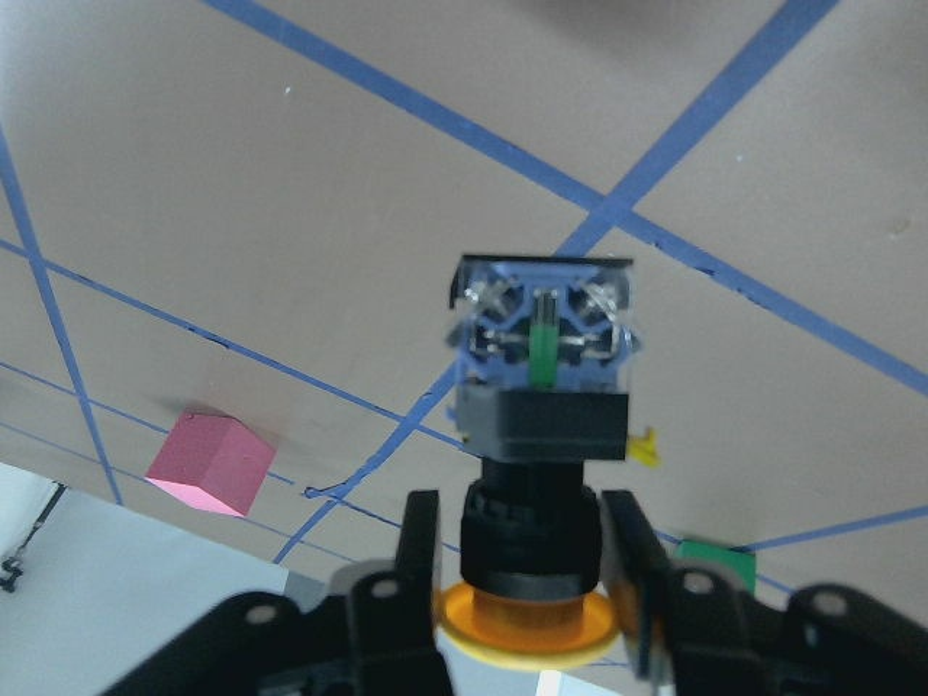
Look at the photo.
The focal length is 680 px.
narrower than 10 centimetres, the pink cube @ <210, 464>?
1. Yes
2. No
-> 1. Yes
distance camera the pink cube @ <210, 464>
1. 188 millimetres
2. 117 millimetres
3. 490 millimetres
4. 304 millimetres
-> 3. 490 millimetres
